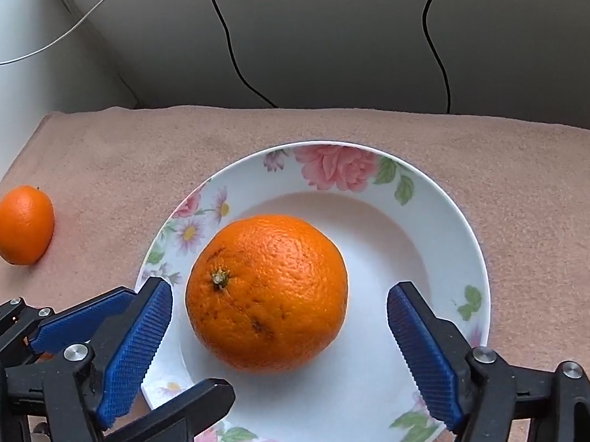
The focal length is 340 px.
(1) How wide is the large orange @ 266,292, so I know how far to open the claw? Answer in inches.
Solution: ~2.7 inches
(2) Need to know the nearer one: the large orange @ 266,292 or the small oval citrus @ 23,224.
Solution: the large orange
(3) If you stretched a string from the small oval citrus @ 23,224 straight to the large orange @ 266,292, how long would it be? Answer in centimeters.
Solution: ~25.1 centimeters
